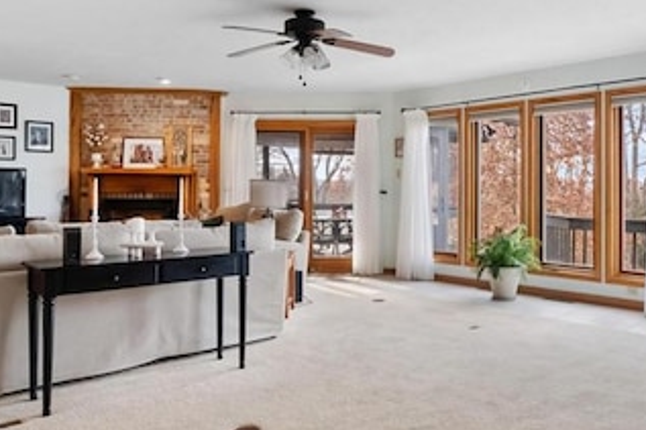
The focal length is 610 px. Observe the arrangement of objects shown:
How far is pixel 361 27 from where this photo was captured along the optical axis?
482cm

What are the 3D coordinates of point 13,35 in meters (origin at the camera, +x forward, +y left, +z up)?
(5.50, 2.64, 1.56)

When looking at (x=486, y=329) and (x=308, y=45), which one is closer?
(x=308, y=45)

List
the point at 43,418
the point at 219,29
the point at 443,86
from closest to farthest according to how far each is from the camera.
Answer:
the point at 43,418 → the point at 219,29 → the point at 443,86

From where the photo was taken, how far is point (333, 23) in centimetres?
471

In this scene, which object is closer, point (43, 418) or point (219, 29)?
point (43, 418)

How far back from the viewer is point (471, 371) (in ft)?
12.6

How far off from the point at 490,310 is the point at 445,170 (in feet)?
8.53

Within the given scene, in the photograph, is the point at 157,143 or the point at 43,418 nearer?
the point at 43,418

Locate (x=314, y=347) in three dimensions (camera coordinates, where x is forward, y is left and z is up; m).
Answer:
(4.51, 0.04, -0.95)

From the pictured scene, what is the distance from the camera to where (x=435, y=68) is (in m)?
6.46

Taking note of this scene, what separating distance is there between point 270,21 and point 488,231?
4.06m

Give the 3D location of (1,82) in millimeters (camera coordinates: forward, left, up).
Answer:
(7929, 3938, 1662)

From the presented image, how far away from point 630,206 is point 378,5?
3558mm

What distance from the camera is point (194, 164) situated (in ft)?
28.4

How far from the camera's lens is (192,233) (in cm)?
436

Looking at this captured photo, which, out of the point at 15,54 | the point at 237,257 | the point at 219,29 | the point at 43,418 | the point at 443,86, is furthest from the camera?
the point at 443,86

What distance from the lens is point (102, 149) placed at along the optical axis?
337 inches

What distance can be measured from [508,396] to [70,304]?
102 inches

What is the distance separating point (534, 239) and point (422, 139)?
79.3 inches

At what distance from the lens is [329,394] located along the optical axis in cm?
350

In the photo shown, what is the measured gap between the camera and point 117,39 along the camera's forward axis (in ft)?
18.0

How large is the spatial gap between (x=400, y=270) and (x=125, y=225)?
4.39m
